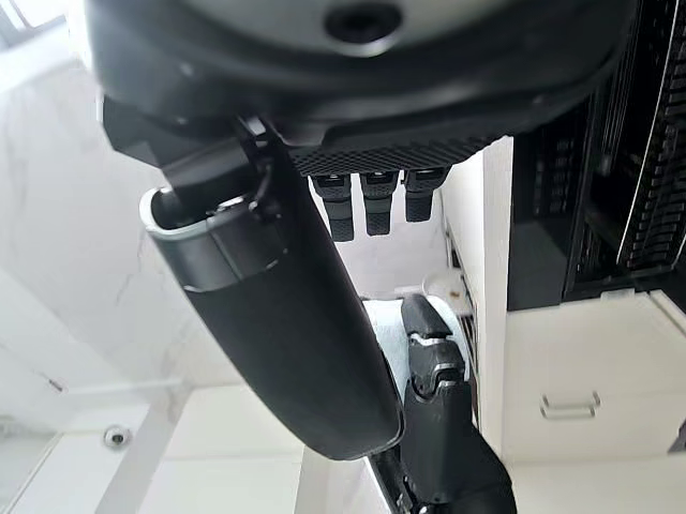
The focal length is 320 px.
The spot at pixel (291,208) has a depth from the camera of six centimetres.
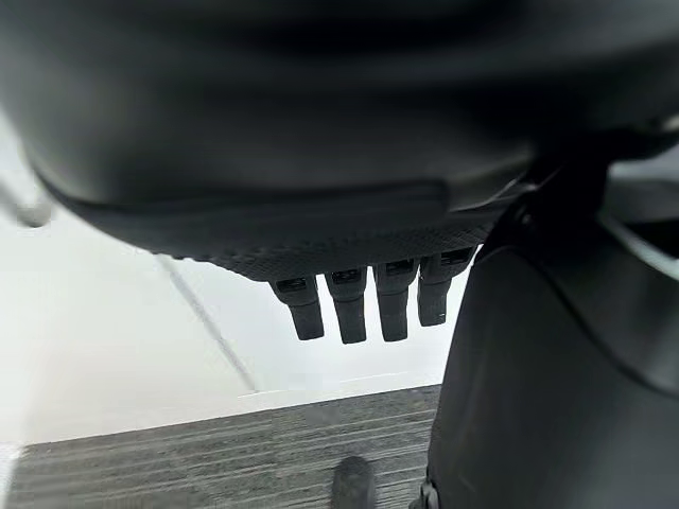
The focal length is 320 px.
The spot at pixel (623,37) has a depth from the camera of four centimetres.
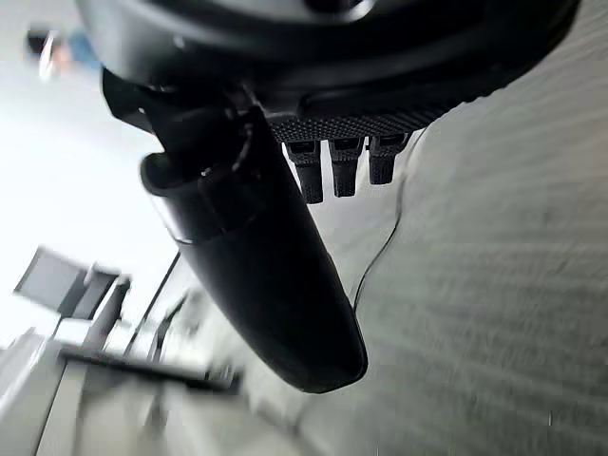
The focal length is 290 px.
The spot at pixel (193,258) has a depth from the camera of seven centimetres.
